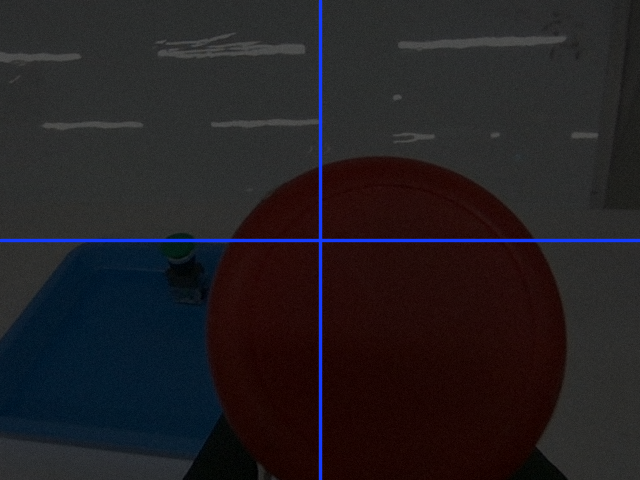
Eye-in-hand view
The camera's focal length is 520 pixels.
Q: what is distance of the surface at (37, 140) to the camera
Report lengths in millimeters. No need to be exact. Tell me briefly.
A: Maybe 753 mm.
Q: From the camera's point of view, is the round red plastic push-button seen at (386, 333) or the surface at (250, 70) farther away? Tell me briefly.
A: The surface at (250, 70) lies farther out.
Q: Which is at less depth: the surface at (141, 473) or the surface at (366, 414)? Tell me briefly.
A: The surface at (366, 414), I think.
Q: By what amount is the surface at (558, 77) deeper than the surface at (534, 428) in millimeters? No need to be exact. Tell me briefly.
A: 611 mm more distance.
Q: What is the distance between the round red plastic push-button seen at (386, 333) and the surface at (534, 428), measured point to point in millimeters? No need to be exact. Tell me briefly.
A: Around 22 mm, point to point.
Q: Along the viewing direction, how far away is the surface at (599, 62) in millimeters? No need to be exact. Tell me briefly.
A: Roughly 666 mm from the viewpoint.
